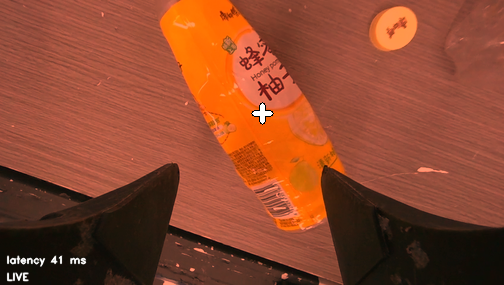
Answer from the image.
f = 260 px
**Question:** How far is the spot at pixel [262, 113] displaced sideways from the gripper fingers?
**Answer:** right by 0.9 cm

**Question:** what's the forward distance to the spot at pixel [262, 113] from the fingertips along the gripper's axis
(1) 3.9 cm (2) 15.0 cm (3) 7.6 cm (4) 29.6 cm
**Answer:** 1

